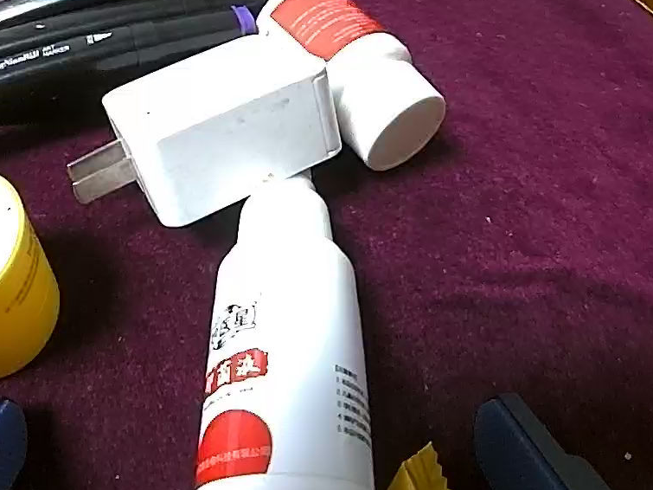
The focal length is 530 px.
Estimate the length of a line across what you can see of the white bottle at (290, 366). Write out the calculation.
Physical size ≈ 2.7 cm
Edges: (207, 370), (363, 364)
Size in the image = √((363 - 207)² + (370 - 364)²) = 156 px
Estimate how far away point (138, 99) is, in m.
0.126
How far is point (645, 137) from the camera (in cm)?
15.7
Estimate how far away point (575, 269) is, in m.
0.129
